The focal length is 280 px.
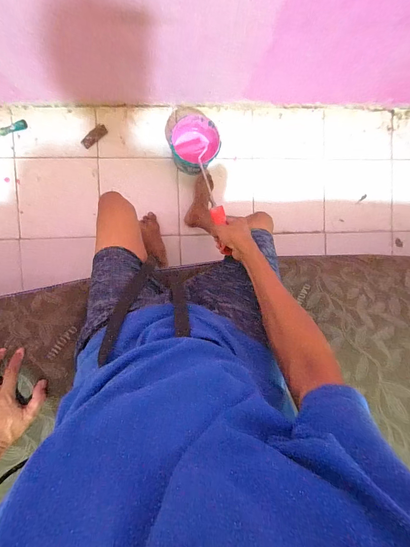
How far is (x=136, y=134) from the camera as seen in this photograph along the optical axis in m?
1.061

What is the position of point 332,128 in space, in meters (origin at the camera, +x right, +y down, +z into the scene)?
(0.532, -0.610, 1.179)

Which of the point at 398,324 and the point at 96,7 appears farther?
the point at 96,7

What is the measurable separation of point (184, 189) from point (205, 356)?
840mm

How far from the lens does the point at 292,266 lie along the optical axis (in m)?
0.679

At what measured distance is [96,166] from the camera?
3.441 feet

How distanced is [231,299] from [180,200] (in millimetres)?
687

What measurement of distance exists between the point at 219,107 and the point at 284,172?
0.369 metres

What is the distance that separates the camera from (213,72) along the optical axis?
36.19 inches

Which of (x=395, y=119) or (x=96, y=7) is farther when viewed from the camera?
(x=395, y=119)

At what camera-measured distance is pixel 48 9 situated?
65.8 cm

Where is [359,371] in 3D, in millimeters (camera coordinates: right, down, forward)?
(285, 180, 536)

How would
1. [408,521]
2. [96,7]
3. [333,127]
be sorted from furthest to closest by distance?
[333,127] > [96,7] > [408,521]

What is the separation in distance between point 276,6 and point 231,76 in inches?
12.24

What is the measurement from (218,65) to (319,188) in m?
0.621

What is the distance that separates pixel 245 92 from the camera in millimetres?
1037

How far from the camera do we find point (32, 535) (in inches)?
10.45

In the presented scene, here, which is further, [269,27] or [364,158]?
[364,158]

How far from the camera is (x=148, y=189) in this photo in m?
1.095

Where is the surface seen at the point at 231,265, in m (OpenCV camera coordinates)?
(0.052, -0.017, 0.580)

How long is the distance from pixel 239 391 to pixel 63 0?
898mm

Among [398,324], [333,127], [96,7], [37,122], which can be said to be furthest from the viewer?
[333,127]

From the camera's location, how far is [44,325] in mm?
504
